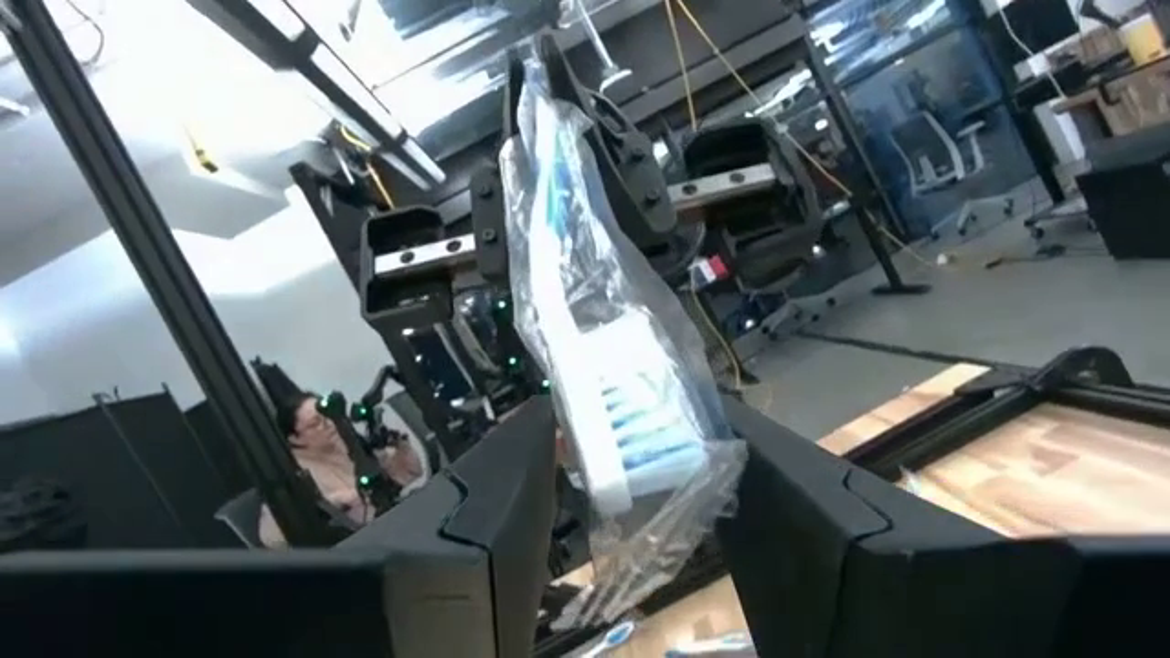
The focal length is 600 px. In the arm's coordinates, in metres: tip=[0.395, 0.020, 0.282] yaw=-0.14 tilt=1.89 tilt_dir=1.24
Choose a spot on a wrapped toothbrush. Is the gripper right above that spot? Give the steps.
Wrapped toothbrush: at (595, 373)
Spot straight below the gripper: (639, 425)
Error right in the image ≈ -0.002 m
Error up in the image ≈ -0.014 m (measured in the arm's xy plane; from this camera angle, the point appears above the landing spot)
Image right, in the arm's axes = (cos(yaw), sin(yaw)) = (cos(-0.14), sin(-0.14)) = (0.990, -0.140)
Image up, in the arm's axes = (-sin(yaw), cos(yaw)) = (0.140, 0.990)
Move = error right · image right + error up · image up = -0.002 · (0.990, -0.140) + (-0.014) · (0.140, 0.990) = (-0.004, -0.014) m
New position = tip + move = (0.395, 0.020) + (-0.004, -0.014) = (0.391, 0.006) m
Distance to move = √((-0.004)² + (-0.014)²) = 0.015 m
Lined up (within 0.02 m)? 0.015 < 0.02, so yes
